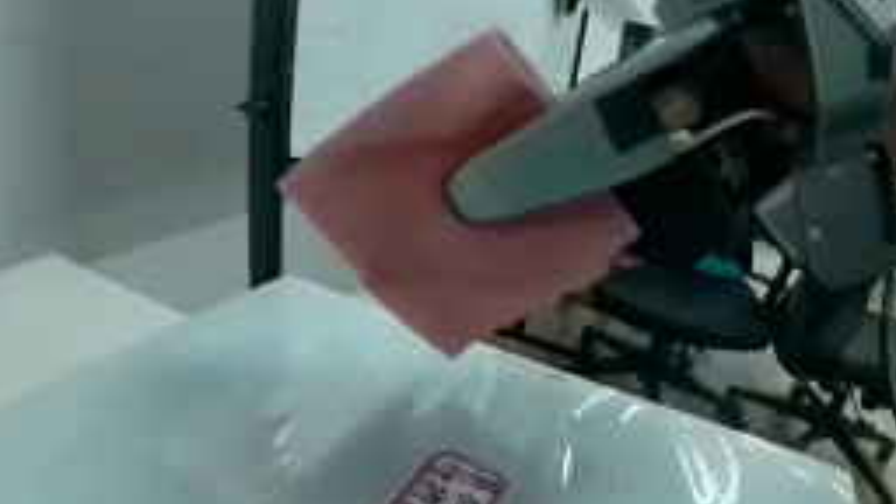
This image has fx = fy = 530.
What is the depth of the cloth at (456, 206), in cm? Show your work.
Actual span: about 9.7 cm
Opposite edges: (385, 95), (527, 316)
Span in pixels = sqrt((527 - 385)^2 + (316 - 95)^2) = 263 px
Distance = focal length * actual span / span in pixels = 530 * 9.7 / 263 = 19.5 cm
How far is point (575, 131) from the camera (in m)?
0.157
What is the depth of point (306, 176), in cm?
19.5
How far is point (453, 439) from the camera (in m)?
0.210
